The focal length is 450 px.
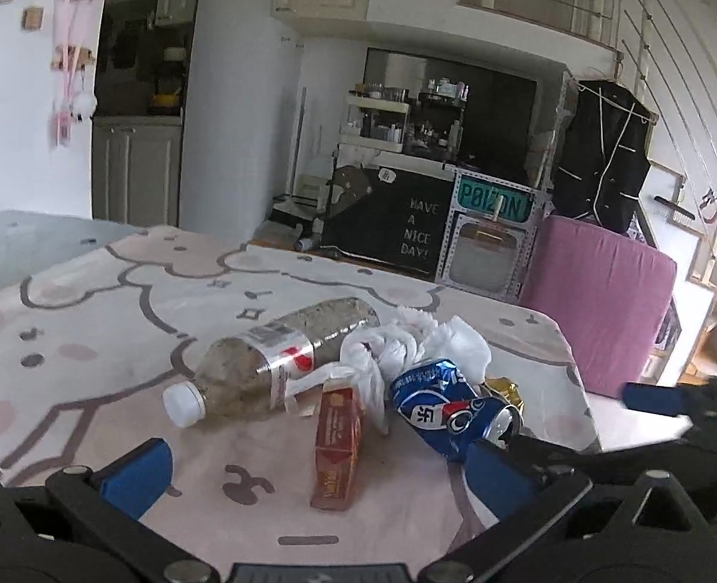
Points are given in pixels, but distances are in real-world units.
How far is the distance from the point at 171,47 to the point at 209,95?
0.451 m

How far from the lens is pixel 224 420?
0.323m

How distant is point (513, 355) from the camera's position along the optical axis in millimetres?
518

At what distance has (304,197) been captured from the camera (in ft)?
8.512

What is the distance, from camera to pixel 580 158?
176.2 centimetres

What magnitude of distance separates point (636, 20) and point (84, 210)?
7.993ft

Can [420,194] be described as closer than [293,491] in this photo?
No

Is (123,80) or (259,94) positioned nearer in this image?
(259,94)

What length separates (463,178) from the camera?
6.499 feet

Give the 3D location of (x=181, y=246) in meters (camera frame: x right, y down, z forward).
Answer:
(-0.284, -0.078, 0.680)

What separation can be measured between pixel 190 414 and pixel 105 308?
0.252 m

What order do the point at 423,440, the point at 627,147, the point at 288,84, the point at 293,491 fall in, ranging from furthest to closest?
the point at 288,84 → the point at 627,147 → the point at 423,440 → the point at 293,491

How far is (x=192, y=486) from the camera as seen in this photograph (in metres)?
0.257

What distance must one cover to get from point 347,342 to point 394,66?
7.510ft

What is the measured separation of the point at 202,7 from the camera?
190.2cm

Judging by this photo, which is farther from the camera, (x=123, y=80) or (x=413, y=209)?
(x=123, y=80)

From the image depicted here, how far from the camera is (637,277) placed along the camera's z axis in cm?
174.5

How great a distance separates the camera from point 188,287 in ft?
1.783

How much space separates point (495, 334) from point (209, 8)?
2.255 metres

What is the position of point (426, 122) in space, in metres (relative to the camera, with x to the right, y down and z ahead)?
(0.348, -0.843, 2.092)

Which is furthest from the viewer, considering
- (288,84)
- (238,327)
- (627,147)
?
(288,84)

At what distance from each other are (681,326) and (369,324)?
231.0 cm

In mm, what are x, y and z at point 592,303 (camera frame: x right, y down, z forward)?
(1058, 31, 1812)
